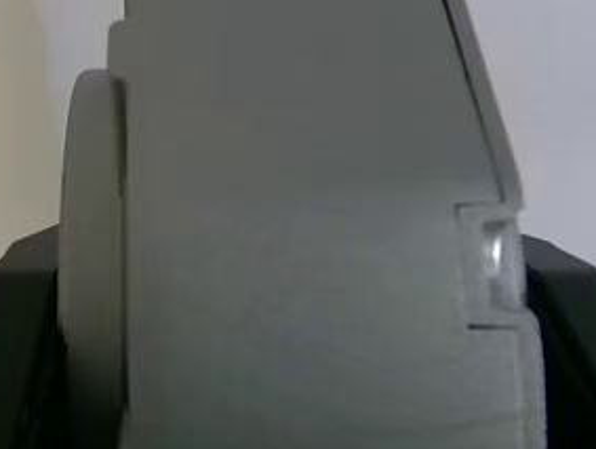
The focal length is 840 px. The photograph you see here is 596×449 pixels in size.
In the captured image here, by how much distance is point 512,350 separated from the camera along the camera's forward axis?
6.7 centimetres

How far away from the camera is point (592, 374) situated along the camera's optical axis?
2.69 inches

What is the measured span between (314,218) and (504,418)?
2.0cm

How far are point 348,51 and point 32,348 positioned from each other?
3.8 centimetres

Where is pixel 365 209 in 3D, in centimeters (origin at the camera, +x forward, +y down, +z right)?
(6.8, -0.1, 0.5)

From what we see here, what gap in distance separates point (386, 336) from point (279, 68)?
25mm

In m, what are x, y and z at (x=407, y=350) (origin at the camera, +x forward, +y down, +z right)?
(0.065, 0.009, 0.008)

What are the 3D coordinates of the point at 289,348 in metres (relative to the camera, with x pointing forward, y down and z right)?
(0.064, 0.009, -0.001)

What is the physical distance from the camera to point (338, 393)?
64 mm

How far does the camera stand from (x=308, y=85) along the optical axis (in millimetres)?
74

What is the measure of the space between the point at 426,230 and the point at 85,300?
2.7 centimetres

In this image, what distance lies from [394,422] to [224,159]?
0.078 ft

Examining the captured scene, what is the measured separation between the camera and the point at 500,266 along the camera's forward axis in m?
0.068

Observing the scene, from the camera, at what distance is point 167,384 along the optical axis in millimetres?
62

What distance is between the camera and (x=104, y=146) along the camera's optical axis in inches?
2.78

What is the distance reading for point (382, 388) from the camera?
0.065 m

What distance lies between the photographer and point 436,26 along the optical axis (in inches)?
3.15
